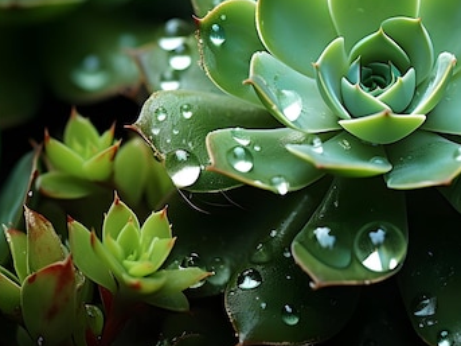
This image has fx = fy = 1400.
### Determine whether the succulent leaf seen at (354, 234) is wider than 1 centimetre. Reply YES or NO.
YES

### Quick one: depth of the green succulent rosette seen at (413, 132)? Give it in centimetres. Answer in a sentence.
Its depth is about 26.6 centimetres.

